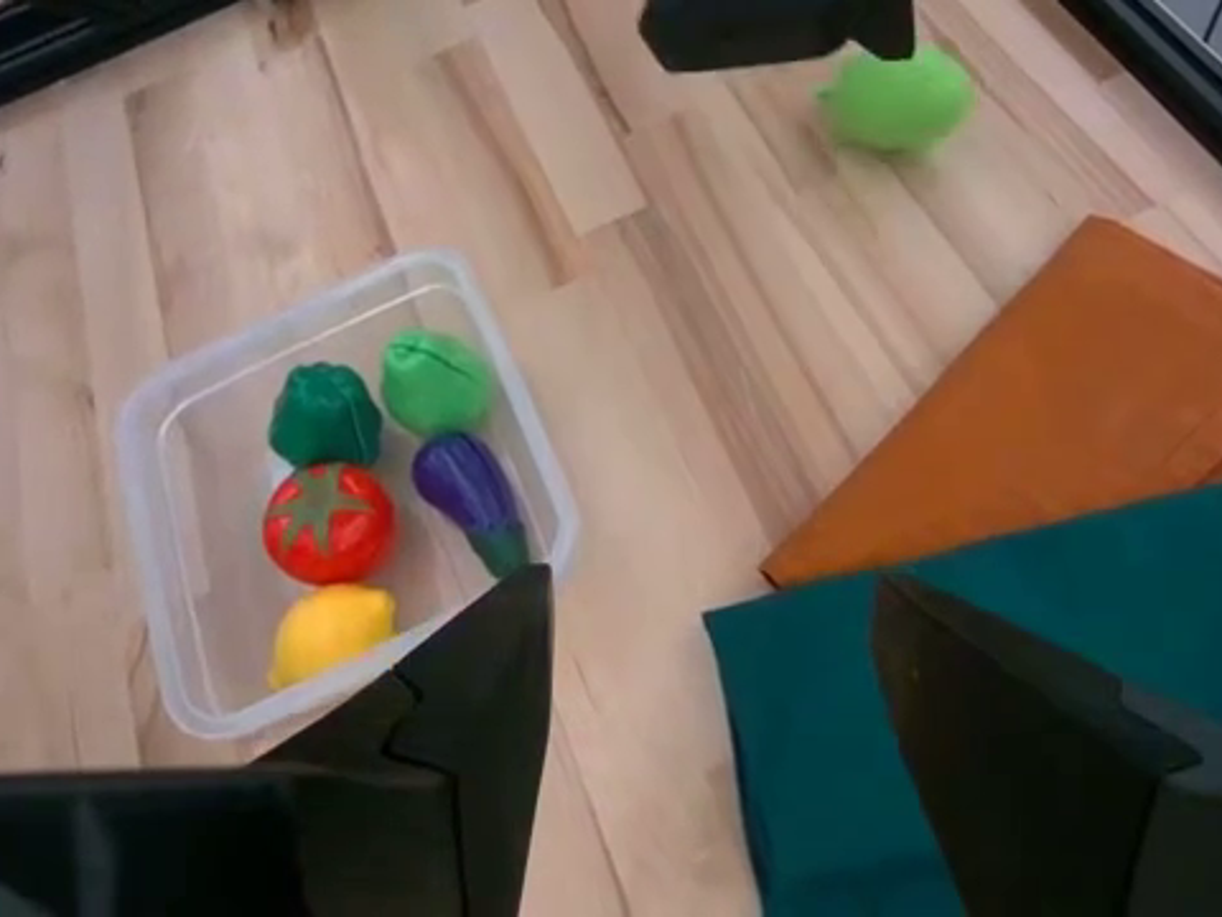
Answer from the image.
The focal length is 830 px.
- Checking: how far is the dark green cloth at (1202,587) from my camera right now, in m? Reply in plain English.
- From the lens, the dark green cloth at (1202,587) is about 0.31 meters away.
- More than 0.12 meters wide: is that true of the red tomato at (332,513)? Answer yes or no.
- no
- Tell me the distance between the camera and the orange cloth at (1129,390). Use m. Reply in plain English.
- The orange cloth at (1129,390) has a depth from the camera of 0.35 meters.
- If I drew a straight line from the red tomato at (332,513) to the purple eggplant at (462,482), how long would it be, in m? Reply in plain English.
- A string stretched from the red tomato at (332,513) to the purple eggplant at (462,482) would measure 0.05 meters.
